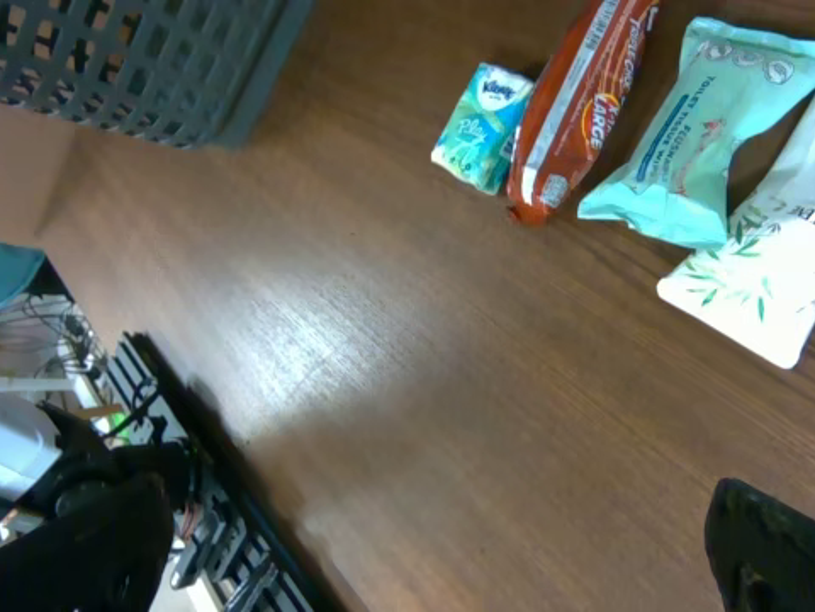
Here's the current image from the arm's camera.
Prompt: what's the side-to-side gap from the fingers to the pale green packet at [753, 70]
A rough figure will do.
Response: right 6 inches

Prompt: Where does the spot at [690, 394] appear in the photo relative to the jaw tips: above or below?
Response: above

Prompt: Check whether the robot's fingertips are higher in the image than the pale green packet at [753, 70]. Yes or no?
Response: no

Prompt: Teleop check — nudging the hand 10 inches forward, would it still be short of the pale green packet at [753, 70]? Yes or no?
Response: no

